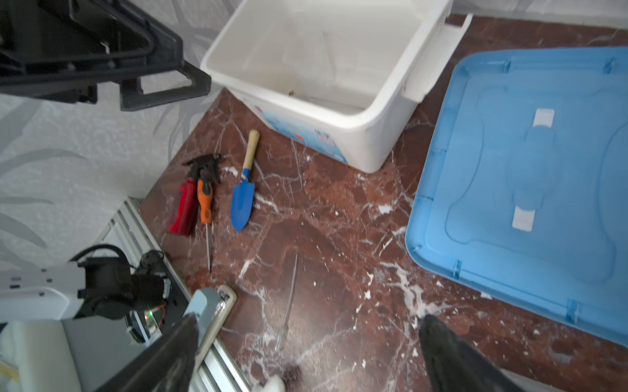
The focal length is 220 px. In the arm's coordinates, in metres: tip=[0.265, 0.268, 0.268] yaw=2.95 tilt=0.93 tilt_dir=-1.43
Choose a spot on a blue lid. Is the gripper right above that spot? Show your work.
Blue lid: at (517, 226)
Spot straight below the gripper: (375, 303)
Gap right in the picture ~ 0.183 m
Gap up in the picture ~ 0.083 m
Picture right, in the arm's axes = (cos(yaw), sin(yaw)) = (cos(2.95), sin(2.95)) = (-0.982, 0.190)
Picture up, in the arm's axes = (-sin(yaw), cos(yaw)) = (-0.190, -0.982)
Move = gap right * picture right + gap up * picture up = 0.183 * (-0.982, 0.190) + 0.083 * (-0.190, -0.982) = (-0.195, -0.047) m
New position = tip + move = (0.265, 0.268) + (-0.195, -0.047) = (0.070, 0.221) m
Length of the move = sqrt((-0.195)**2 + (-0.047)**2) = 0.201 m
Lined up (within 0.02 m)? 0.201 >= 0.02, so no
